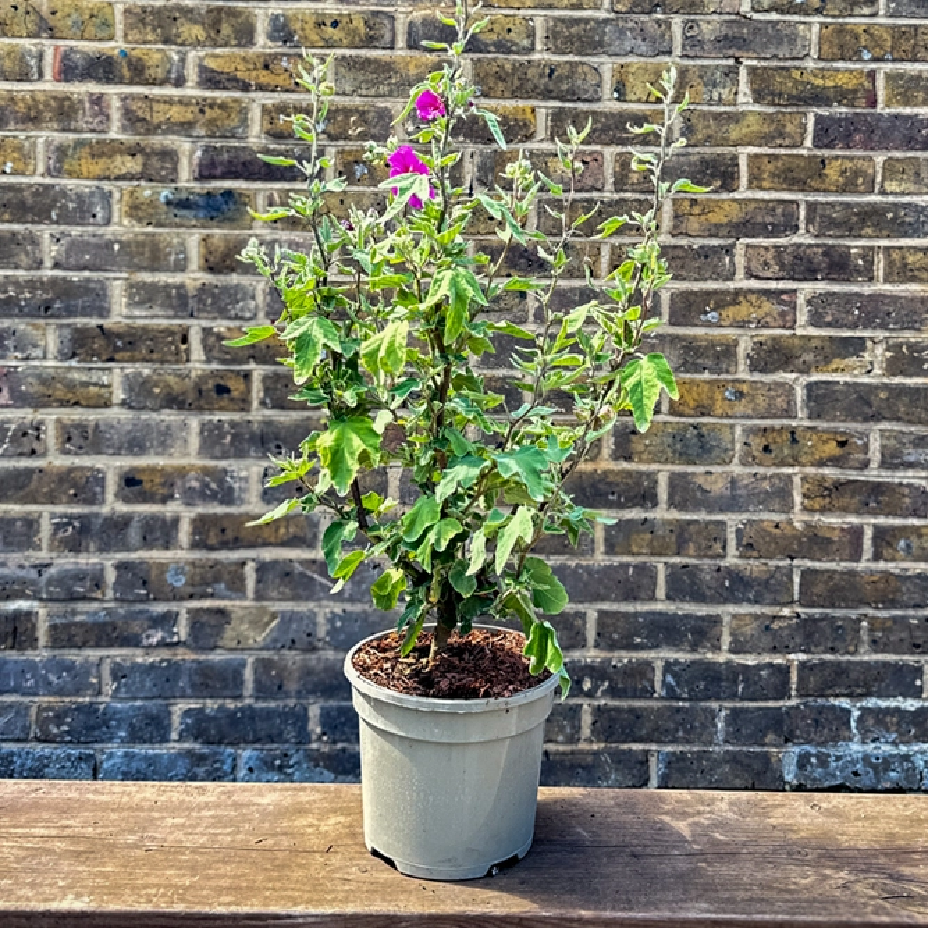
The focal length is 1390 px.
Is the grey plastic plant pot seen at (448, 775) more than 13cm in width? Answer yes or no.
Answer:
Yes.
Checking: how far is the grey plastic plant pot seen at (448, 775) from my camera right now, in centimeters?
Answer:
Roughly 145.5cm from the viewpoint.
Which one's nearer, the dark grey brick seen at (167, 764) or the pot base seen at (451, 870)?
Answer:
Pretty sure it's the pot base.
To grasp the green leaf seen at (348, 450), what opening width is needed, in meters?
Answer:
I'd put it at 0.063m.
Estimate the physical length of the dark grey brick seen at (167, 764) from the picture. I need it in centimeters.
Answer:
It's about 18.5cm long.
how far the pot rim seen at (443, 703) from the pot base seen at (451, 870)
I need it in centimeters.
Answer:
That's roughly 18.6cm.
